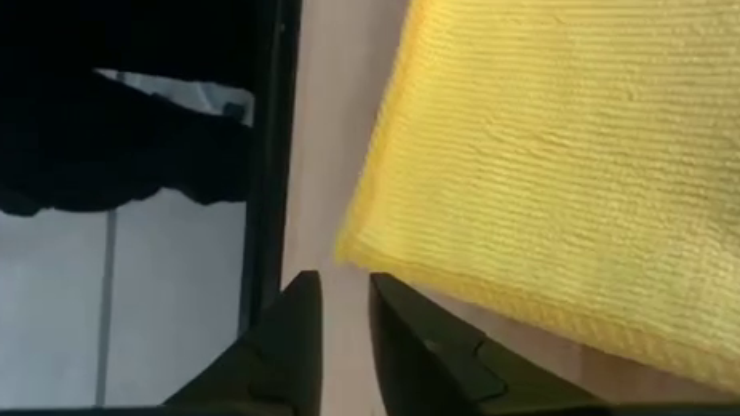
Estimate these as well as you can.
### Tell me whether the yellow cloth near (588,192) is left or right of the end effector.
Right.

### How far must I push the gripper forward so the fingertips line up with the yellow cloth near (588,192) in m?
Roughly 0.015 metres.

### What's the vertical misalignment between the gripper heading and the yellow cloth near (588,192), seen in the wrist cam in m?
0.017 metres up.

